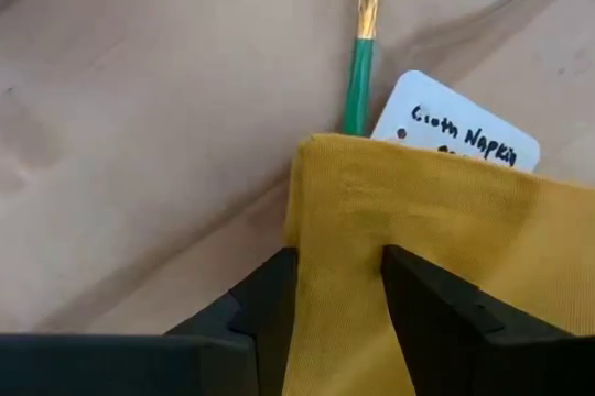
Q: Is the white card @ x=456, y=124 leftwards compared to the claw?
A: No.
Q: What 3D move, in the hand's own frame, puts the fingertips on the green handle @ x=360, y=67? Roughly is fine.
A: 0.01 m right, then 0.06 m up, then 0.01 m forward.
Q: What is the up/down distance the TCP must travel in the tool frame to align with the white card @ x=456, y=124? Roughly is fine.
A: 0.04 m up.
